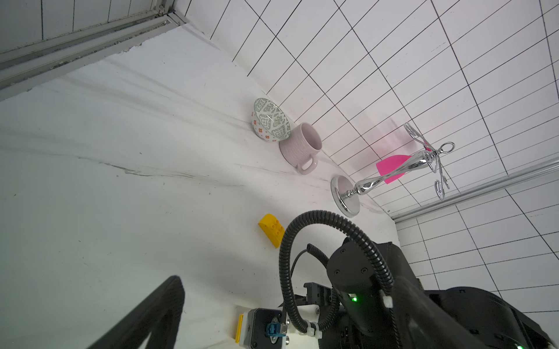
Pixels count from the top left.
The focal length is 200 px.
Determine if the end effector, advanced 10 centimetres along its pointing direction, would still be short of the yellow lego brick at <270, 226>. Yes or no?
Yes

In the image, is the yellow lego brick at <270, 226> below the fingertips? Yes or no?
No.

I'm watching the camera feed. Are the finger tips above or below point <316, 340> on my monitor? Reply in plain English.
The finger tips appear above point <316, 340> in the photo.

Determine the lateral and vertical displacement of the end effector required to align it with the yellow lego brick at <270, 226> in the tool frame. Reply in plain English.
In the tool frame, pointing the fingers straight at the yellow lego brick at <270, 226> calls for a shift of 0.036 metres to the left and 0.177 metres down.

